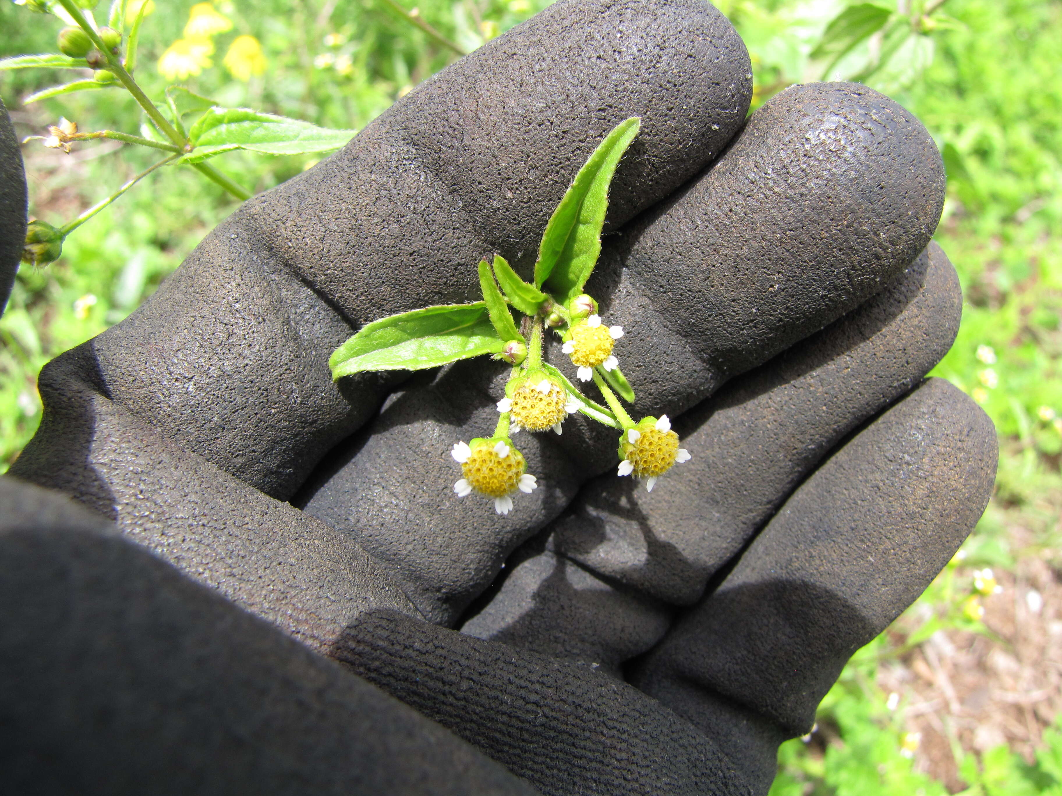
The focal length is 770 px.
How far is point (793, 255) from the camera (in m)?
0.075
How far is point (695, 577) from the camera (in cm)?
9.2
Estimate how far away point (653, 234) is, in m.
0.080
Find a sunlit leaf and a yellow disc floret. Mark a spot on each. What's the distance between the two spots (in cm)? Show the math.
Sunlit leaf: at (581, 219), depth ~ 7.5 cm
Yellow disc floret: at (493, 467), depth ~ 7.6 cm
Gap across the image ~ 2.6 cm
Depth gap = 7.6 - 7.5 = 0.1 cm
Straight-line distance = sqrt(gap across the image**2 + depth gap**2) = sqrt(2.6**2 + 0.1**2) = 2.6 cm
